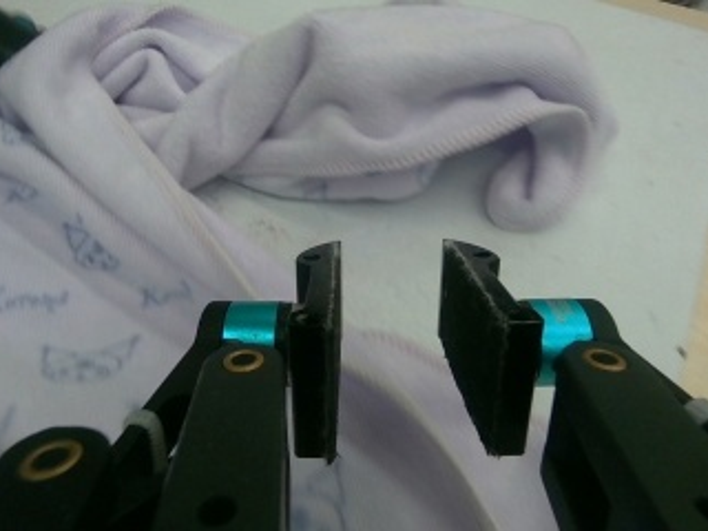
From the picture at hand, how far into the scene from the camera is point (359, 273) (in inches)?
7.57

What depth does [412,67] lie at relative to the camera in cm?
17.8

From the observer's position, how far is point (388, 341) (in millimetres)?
174

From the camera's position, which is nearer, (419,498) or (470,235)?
(419,498)

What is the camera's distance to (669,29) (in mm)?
315

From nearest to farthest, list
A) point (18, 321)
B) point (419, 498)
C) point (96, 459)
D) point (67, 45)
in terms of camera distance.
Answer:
point (96, 459)
point (419, 498)
point (18, 321)
point (67, 45)

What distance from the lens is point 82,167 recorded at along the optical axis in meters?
0.175

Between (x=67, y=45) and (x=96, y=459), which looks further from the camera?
(x=67, y=45)

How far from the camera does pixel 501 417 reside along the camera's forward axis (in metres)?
0.078

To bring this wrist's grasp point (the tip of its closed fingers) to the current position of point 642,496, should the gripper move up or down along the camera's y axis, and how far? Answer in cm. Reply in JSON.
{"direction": "down", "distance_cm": 1.7}

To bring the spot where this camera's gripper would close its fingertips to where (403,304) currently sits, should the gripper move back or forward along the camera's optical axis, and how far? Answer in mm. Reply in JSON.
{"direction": "forward", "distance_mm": 72}

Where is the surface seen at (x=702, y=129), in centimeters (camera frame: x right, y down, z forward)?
(18.3, -7.2, 25.6)

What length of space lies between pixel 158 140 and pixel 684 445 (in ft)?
0.665

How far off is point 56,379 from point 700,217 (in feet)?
0.867

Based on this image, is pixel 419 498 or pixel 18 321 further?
pixel 18 321

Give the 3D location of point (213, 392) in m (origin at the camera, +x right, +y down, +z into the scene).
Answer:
(-0.018, 0.016, 0.061)

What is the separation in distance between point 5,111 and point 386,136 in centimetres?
15.6

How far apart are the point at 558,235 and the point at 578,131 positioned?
4.3cm

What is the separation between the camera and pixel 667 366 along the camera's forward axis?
174 mm

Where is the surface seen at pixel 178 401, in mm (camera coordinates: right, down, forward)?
(-25, 19, 67)

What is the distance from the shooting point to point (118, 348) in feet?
0.522

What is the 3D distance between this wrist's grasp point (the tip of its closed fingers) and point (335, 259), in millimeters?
21

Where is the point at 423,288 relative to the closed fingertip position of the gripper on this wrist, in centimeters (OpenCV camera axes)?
(2.1, 0.3, 7.6)

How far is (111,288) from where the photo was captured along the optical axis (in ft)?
0.556

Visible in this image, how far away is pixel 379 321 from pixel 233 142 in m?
0.097

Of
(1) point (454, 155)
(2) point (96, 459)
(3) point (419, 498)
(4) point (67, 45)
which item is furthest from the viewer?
(1) point (454, 155)

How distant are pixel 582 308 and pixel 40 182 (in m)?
0.193
